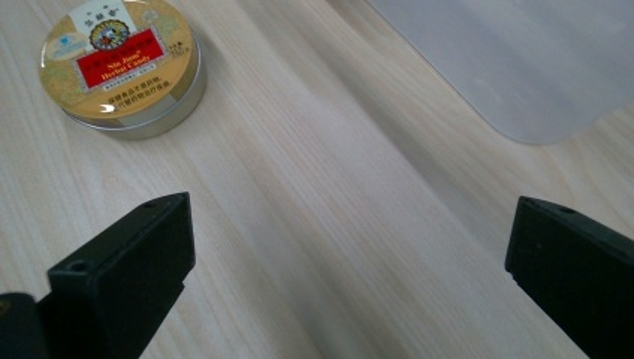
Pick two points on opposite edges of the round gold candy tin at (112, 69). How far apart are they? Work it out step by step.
Real span ≈ 7.1 cm
Endpoints: (41, 69), (202, 69)
Span in pixels = 202 − 41 = 161 px
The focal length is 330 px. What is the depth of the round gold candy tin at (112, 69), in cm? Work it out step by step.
Distance from the camera = focal length × real span ÷ span in pixels = 330 × 7.1 ÷ 161 = 14.6 cm
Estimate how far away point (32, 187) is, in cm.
15.5
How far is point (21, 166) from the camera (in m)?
0.158
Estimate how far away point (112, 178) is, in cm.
15.6
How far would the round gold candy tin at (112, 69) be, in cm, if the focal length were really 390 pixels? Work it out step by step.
Distance from the camera = focal length × real span ÷ span in pixels = 390 × 7.1 ÷ 161 = 17.2 cm
